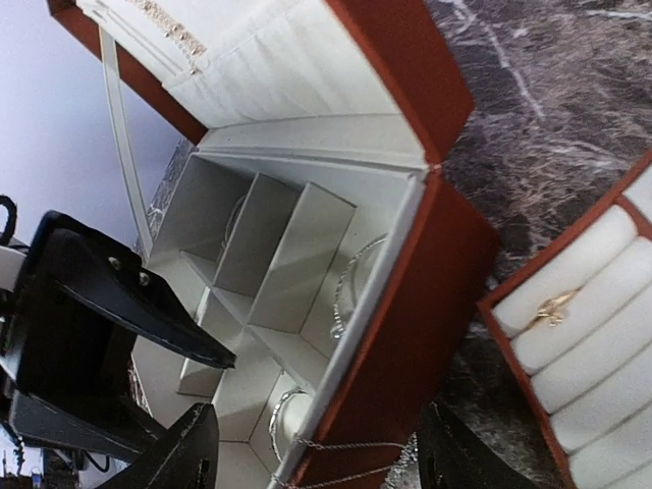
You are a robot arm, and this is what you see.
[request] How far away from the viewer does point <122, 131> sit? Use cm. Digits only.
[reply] 22.5
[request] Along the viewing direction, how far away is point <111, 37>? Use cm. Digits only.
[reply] 19.5
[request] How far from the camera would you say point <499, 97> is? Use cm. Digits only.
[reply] 14.6
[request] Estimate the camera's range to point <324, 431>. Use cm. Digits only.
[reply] 9.4
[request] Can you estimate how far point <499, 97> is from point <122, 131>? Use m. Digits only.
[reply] 0.249
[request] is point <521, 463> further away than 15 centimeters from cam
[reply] No
